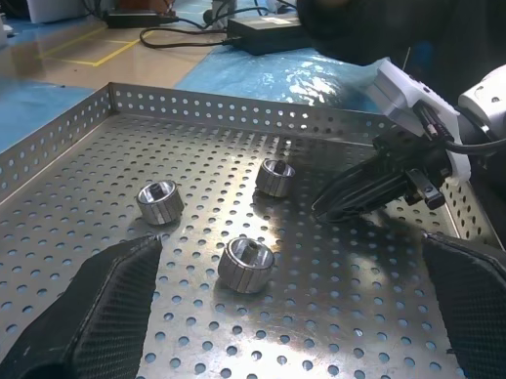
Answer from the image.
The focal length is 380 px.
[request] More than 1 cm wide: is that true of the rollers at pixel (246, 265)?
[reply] Yes
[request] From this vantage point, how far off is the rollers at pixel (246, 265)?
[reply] Around 252 mm
